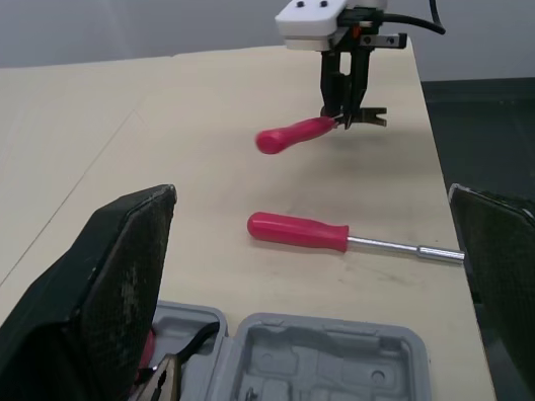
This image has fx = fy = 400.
How wide should I open the fingers to get around the pink handle at (273, 228)?
2.2 centimeters
what depth is the pink handle at (273, 228) at
32.9 centimeters
